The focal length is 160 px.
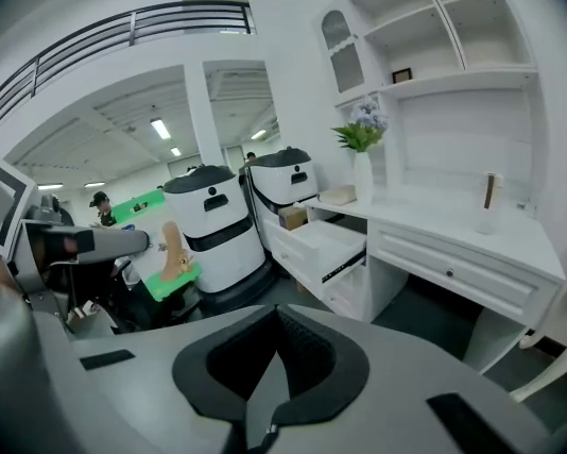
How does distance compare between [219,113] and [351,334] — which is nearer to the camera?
[351,334]

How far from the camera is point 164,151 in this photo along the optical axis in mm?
3832

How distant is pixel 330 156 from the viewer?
51.49 inches

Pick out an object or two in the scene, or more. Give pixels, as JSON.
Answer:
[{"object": "drawer", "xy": [322, 245]}]

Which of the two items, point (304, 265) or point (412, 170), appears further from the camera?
point (412, 170)

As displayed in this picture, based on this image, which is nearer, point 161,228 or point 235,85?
point 161,228

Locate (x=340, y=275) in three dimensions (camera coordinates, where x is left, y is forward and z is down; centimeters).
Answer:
(-21.2, 56.8, 18.3)

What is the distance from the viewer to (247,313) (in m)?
0.09

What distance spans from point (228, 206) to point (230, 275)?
1.596 feet

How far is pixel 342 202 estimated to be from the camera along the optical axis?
2.193ft

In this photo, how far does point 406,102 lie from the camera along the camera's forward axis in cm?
63.1

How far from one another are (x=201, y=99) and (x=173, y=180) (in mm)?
1151

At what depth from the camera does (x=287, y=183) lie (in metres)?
1.20

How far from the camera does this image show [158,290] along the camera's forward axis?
156 mm

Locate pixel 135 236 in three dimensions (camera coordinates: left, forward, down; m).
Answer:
(0.157, 0.134, 0.011)

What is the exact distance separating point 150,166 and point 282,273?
5.05 meters

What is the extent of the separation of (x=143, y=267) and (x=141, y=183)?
5.55 m

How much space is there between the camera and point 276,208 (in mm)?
1243
